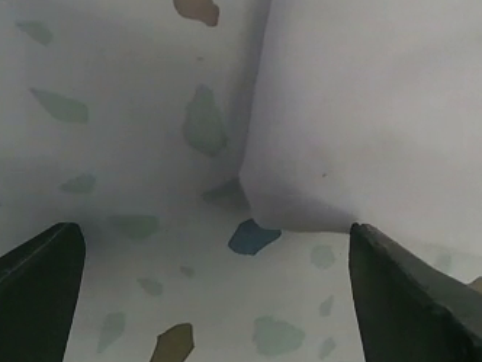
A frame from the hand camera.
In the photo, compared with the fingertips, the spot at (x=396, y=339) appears lower.
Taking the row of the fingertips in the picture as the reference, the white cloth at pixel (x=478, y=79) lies above it.
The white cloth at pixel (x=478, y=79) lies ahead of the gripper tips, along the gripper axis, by 4cm.
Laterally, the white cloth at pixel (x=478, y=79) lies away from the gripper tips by 8cm right.
